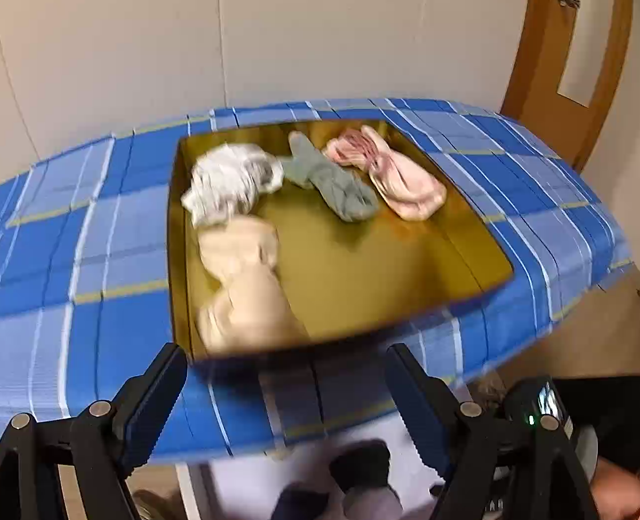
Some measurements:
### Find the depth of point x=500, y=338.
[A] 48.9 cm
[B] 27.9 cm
[B] 27.9 cm

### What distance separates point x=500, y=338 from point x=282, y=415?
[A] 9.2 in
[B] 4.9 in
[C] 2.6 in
[A] 9.2 in

